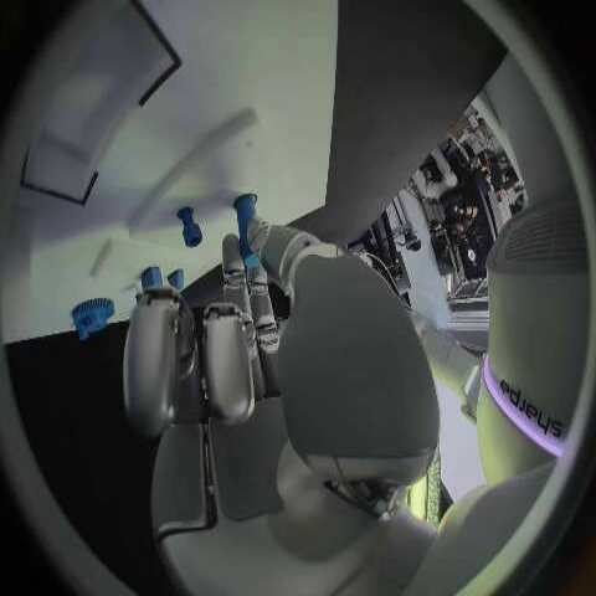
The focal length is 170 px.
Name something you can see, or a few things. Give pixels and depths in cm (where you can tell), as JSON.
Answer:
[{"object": "board", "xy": [248, 87]}, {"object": "blue peg", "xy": [245, 217], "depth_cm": 12.0}, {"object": "gear", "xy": [90, 317]}]

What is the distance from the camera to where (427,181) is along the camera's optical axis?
1.633 metres

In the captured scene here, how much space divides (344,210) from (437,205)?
2752mm

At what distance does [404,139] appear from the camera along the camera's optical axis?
136mm

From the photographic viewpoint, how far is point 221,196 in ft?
0.373

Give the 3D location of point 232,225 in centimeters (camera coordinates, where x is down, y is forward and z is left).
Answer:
(-5.9, 16.1, 6.4)

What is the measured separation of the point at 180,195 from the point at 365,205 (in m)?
0.321

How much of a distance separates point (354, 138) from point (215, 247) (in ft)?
0.587

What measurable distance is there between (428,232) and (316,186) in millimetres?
2894

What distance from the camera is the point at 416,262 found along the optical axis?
2.111 meters

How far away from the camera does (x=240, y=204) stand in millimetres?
123

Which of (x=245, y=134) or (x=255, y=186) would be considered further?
(x=255, y=186)

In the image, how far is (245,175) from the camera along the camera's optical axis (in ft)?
0.355

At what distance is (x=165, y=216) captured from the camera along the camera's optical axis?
0.095 meters

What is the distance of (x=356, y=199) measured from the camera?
0.257 metres

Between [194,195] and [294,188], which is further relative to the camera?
[294,188]

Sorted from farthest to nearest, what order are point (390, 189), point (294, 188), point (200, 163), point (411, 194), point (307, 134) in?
point (411, 194)
point (390, 189)
point (294, 188)
point (307, 134)
point (200, 163)

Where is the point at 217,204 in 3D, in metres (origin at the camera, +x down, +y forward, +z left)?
(-0.060, 0.119, 0.062)
